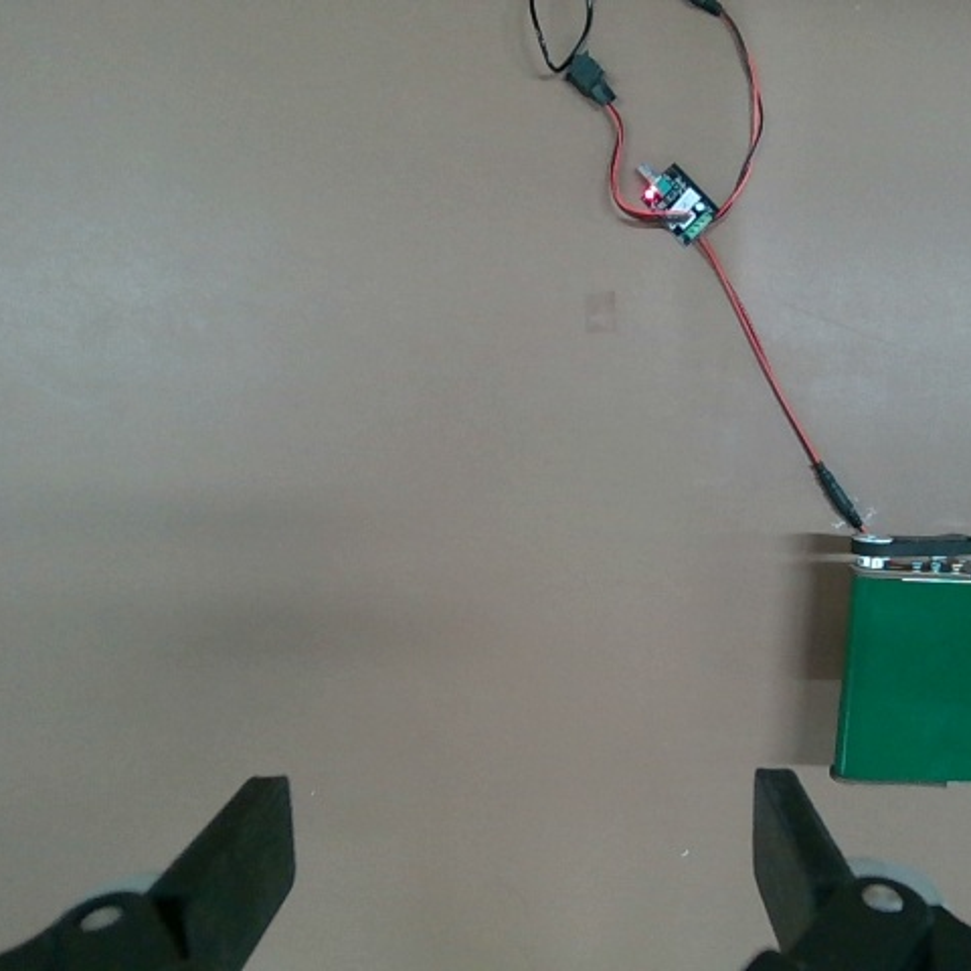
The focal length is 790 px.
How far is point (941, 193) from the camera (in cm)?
57.8
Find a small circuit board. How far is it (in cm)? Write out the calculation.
Pixel: (672, 191)
Opposite edges: (641, 165), (705, 230)
Size in pixels = √((705 - 641)² + (230 - 165)²) = 91 px
Physical size ≈ 6.6 cm
Distance from the camera = focal length × physical size / size in pixels = 790 × 6.6 / 91 = 57.3 cm
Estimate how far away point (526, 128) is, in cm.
56.3
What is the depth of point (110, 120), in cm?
55.2
